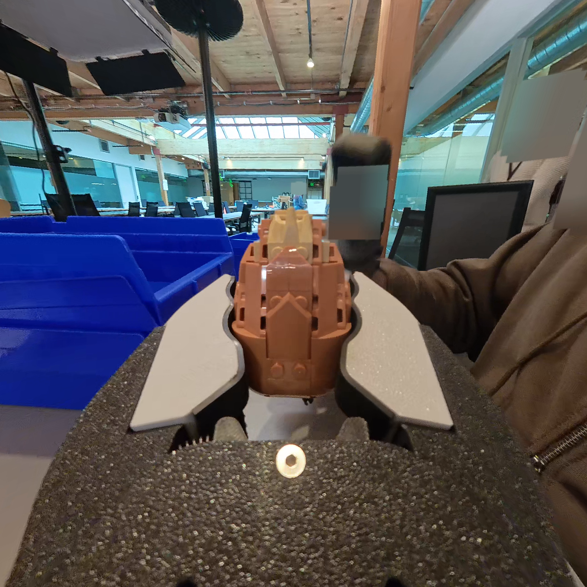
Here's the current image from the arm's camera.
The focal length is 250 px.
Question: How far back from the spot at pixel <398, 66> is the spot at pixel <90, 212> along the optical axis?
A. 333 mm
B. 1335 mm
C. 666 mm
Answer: B

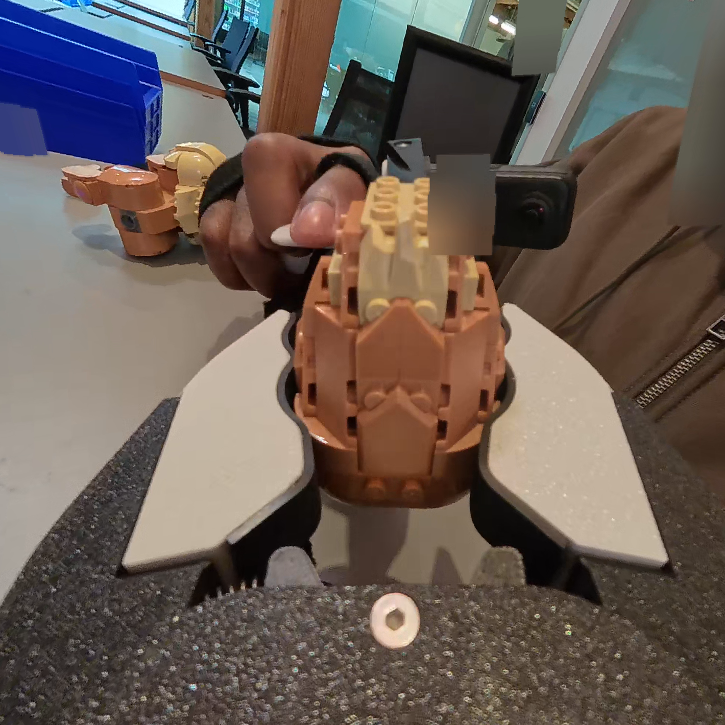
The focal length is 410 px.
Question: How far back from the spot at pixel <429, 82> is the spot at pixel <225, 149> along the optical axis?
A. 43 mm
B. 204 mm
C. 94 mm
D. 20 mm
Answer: B

